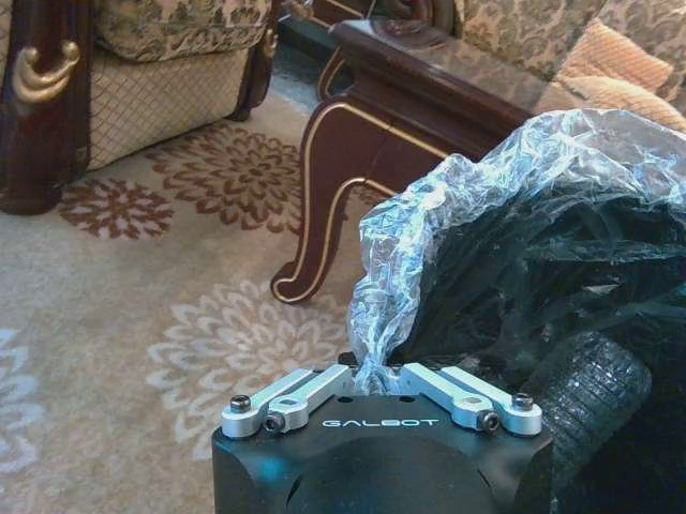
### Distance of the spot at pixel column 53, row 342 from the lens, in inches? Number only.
23.9

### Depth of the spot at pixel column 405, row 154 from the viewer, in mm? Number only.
636

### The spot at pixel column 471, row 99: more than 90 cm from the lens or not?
Nope.

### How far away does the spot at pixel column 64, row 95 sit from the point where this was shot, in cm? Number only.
68.9

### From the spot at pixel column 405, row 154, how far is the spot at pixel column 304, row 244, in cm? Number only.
24.8

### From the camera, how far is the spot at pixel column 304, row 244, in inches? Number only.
30.3

